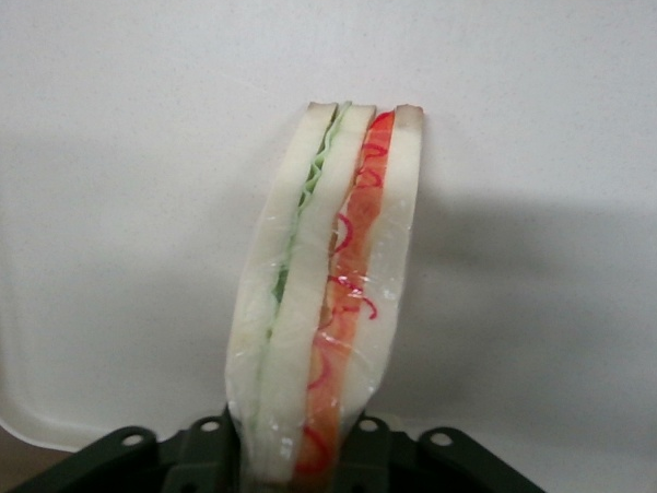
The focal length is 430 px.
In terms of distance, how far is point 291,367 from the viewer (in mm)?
113

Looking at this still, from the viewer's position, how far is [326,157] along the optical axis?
151 mm

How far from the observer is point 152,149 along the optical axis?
19.0 centimetres

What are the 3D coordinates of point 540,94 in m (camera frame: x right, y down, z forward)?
(0.082, -0.059, 0.164)

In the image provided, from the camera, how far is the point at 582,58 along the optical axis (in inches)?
6.25

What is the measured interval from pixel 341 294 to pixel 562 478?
0.596 feet

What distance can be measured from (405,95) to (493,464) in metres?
0.134

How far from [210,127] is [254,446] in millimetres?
132

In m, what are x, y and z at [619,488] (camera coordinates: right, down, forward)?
(0.148, 0.123, 0.211)

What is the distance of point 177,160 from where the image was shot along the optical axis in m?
0.190

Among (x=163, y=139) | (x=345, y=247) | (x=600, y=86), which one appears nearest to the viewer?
(x=345, y=247)

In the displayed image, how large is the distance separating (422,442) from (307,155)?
3.95 inches

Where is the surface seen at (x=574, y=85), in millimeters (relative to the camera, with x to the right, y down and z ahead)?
(94, -62, 162)

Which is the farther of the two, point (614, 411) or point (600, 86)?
point (614, 411)

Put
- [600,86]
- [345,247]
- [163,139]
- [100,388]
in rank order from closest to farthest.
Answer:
[345,247], [600,86], [163,139], [100,388]

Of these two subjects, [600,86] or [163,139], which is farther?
[163,139]

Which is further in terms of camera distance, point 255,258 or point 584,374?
point 584,374

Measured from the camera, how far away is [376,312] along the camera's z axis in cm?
12.1

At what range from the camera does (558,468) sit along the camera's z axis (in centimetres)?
21.2

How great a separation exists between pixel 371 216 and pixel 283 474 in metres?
0.077

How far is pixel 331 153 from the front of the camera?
0.496 feet

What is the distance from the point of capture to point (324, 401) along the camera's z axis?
11.0cm
